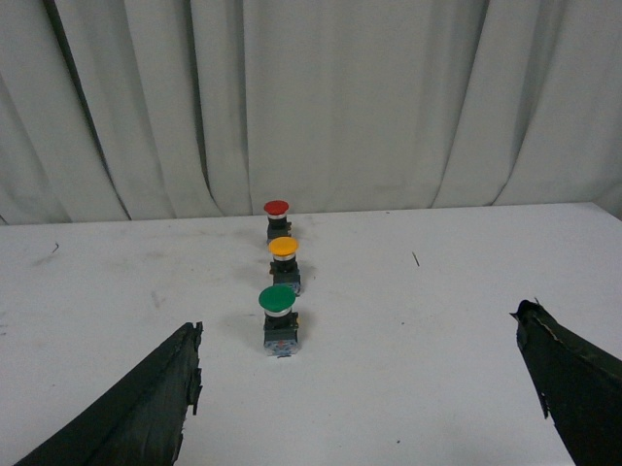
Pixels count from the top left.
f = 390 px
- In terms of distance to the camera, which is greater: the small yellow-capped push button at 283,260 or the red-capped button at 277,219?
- The red-capped button is more distant.
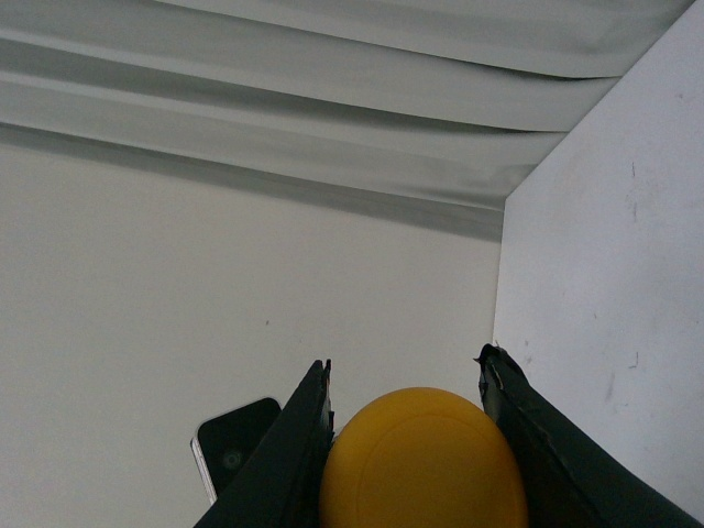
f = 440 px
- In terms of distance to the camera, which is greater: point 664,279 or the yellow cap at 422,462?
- Point 664,279 is more distant.
